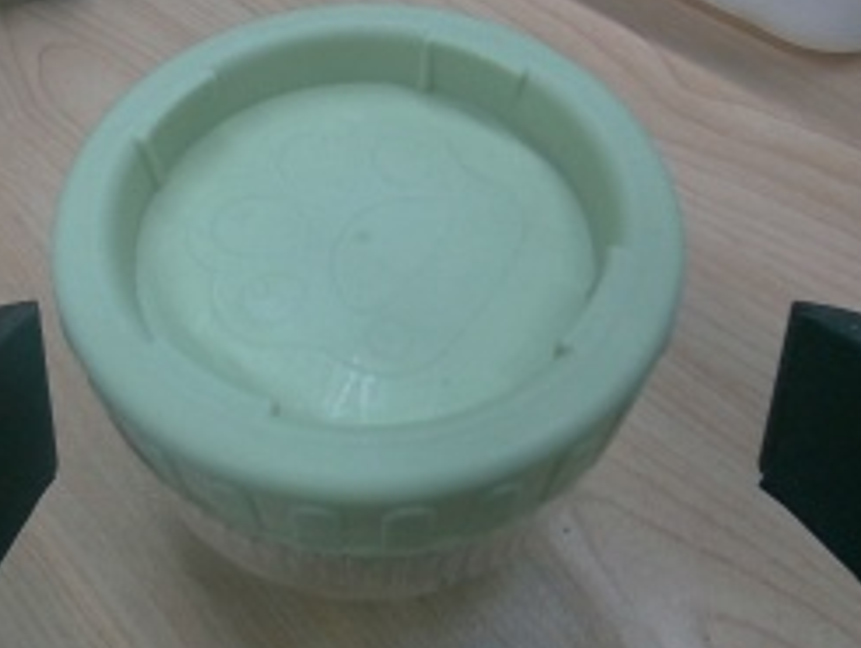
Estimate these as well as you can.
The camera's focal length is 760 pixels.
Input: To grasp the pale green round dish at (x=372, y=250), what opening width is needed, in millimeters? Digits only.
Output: 76
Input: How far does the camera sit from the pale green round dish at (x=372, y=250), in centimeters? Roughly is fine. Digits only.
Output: 10
